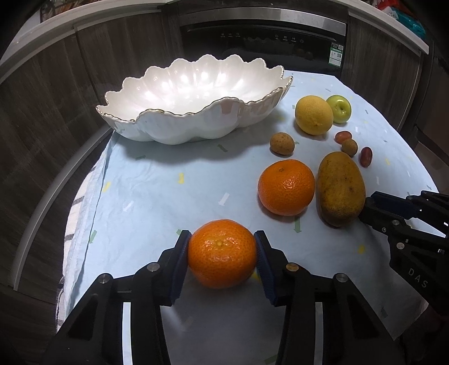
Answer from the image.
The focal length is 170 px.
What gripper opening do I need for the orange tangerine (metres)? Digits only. 0.041
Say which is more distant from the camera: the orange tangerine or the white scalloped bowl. white scalloped bowl
